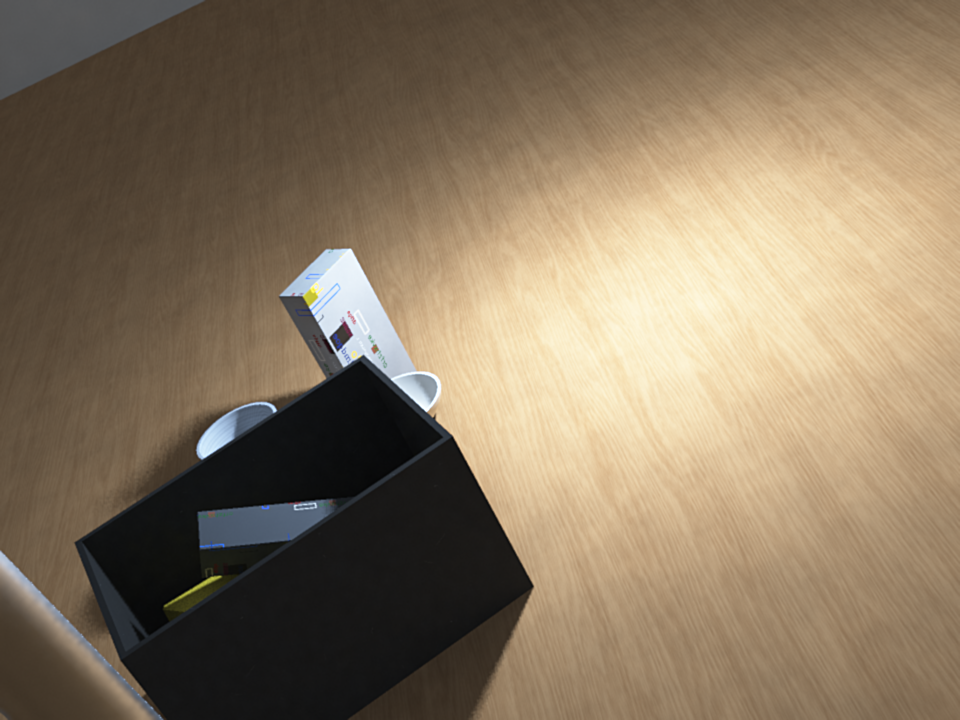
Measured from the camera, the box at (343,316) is 1.43 metres away.
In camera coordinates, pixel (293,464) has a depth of 1.23 metres.
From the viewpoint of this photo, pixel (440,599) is 1.11 metres away.
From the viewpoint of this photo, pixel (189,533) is 1.21 metres away.
